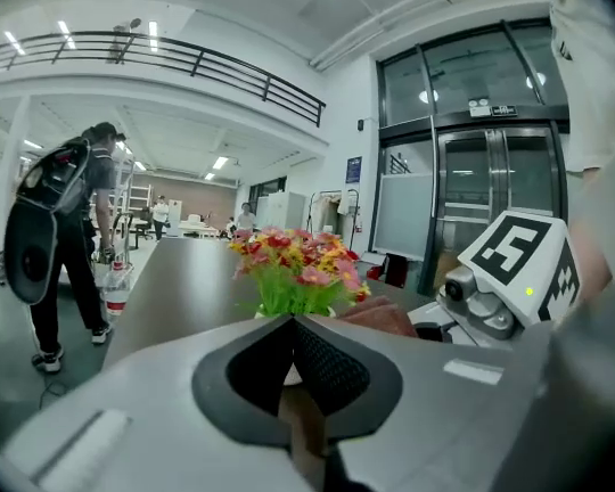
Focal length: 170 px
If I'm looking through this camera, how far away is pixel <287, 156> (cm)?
Pixel <287, 156> sits 394 cm from the camera.
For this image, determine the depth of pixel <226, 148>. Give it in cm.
The picture puts pixel <226, 148> at a depth of 349 cm.
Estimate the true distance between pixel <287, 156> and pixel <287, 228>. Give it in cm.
In the real scene, pixel <287, 156> and pixel <287, 228> are separated by 198 cm, point to point.
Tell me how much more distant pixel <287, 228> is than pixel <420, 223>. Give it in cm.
Pixel <287, 228> is farther from the camera than pixel <420, 223> by 115 cm.
